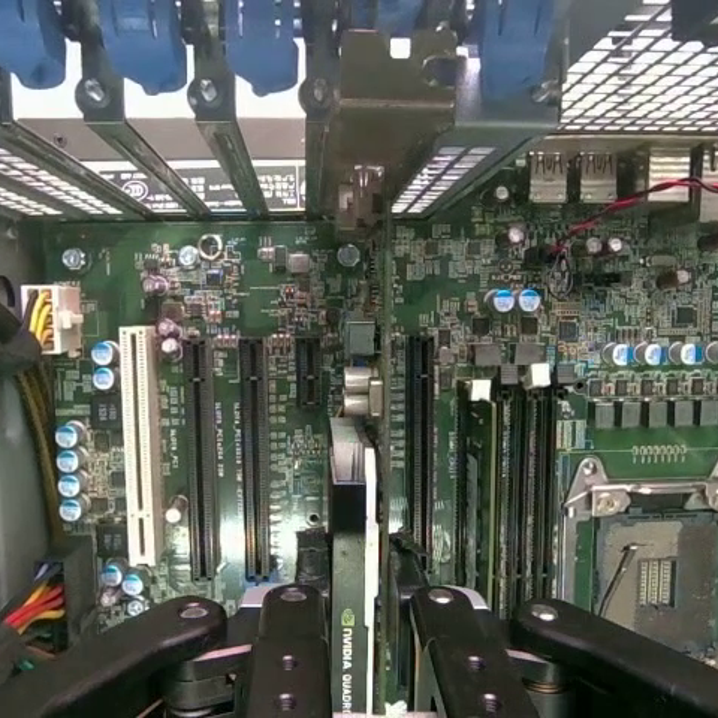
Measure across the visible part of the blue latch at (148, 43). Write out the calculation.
Real span ≈ 1.2 cm
Edges: (105, 51), (181, 38)
Span in the image = √((181 − 105)² + (51 − 38)²) = 77 px
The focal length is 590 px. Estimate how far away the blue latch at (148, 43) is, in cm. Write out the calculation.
Distance = focal length × real span ÷ span in the image = 590 × 1.2 ÷ 77 = 9.2 cm
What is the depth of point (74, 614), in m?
0.203
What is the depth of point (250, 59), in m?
0.097
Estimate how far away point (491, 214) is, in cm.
21.8
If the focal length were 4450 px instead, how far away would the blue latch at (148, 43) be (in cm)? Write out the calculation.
Distance = focal length × real span ÷ span in the image = 4450 × 1.2 ÷ 77 = 69.4 cm
